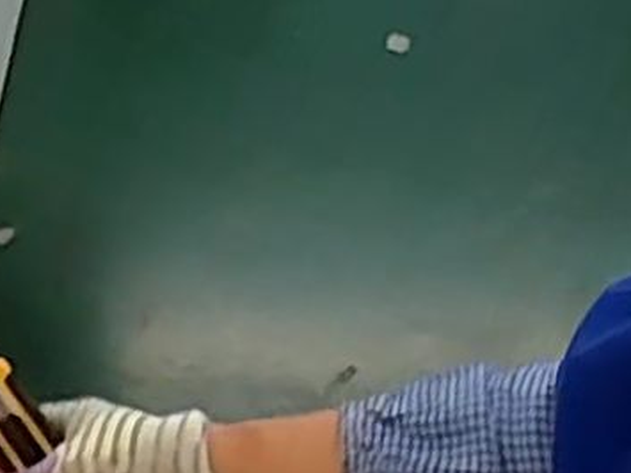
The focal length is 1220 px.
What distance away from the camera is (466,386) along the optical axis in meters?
0.502

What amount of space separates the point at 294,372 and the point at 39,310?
0.435m

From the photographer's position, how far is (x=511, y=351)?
7.095 ft

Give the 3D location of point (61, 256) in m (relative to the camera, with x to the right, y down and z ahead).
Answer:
(-0.415, 0.035, 2.019)

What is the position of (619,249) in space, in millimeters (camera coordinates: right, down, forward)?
(536, 23, 2123)

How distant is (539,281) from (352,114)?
0.454 m

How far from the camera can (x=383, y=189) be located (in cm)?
213.8

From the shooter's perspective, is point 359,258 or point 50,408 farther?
point 359,258

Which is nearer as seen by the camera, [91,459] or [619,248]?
[91,459]

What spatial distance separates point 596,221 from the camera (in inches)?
84.29

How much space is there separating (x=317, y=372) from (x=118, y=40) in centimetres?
67.8

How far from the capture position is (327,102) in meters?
2.229

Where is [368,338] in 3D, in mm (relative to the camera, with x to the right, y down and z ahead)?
(92, 176, 2085)

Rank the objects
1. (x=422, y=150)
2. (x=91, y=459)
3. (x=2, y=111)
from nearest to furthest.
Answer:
(x=91, y=459), (x=2, y=111), (x=422, y=150)

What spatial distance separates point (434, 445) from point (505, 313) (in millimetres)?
1672

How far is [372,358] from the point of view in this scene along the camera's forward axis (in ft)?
6.864

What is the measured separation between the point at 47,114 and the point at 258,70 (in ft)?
1.322

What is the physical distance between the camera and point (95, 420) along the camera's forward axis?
1.764 feet

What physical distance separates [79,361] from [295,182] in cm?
47.6

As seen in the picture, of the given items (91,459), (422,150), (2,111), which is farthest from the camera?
(422,150)

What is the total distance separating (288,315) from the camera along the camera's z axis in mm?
2042

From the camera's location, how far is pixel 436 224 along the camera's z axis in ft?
6.910

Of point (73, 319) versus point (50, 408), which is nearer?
point (50, 408)
